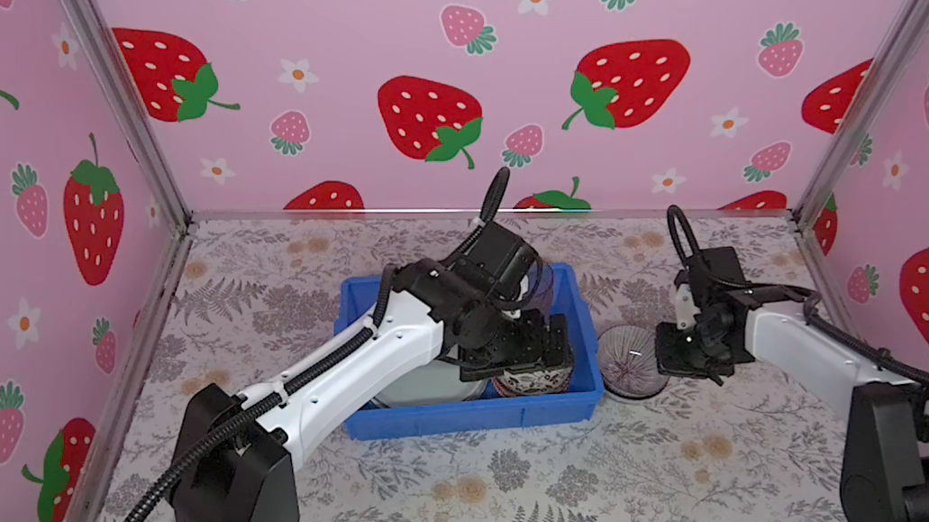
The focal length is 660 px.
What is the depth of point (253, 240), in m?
1.211
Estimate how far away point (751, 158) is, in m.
1.187
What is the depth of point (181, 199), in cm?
123.6
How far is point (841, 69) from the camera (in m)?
1.050
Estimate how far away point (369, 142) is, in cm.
115.9
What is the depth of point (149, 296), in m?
1.185
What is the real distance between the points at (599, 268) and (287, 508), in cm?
79.0
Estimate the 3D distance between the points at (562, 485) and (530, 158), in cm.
57.4
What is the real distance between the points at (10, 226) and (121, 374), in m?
0.333
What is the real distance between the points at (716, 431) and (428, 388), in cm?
42.9
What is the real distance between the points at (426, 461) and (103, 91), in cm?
75.2
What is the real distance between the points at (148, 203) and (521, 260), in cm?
81.1
